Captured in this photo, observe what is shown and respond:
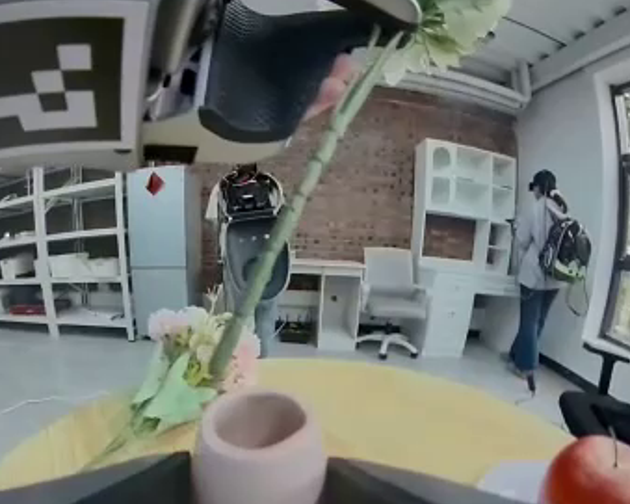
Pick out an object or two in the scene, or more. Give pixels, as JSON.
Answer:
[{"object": "small pinkish vase", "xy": [261, 501]}]

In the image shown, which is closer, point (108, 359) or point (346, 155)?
point (108, 359)

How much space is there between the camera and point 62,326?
2.245 meters

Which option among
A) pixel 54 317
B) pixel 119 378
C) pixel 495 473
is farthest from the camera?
pixel 54 317

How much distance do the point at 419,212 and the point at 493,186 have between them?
2.615 ft

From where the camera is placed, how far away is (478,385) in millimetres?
1760

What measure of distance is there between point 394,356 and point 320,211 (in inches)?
58.08

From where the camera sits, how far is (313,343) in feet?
7.734

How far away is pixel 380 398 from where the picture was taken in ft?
1.055

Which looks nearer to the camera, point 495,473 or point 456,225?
point 495,473

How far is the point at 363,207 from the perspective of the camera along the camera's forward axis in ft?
9.137

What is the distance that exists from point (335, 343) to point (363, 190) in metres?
1.457

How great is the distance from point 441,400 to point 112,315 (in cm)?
294.5

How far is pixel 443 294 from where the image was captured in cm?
220.9

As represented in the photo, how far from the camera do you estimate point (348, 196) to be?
9.103ft

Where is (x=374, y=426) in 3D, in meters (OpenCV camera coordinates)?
(0.071, 0.184, 0.267)

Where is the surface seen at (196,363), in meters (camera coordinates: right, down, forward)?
(-0.114, 0.105, 0.239)

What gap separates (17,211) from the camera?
91.30 inches
